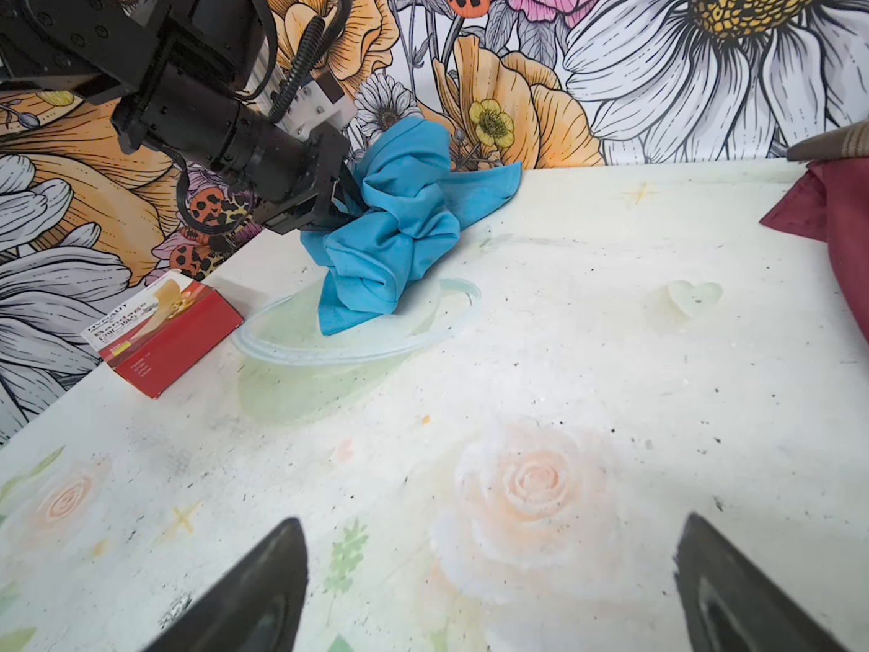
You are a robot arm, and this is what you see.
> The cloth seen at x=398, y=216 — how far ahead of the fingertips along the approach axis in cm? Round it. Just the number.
30
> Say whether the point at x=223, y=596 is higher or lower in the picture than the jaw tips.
lower
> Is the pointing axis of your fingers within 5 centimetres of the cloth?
nope
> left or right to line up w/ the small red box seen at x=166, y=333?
left
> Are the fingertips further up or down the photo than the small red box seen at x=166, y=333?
down
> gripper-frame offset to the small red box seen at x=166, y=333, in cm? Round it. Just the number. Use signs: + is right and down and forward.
(-30, 11, 28)
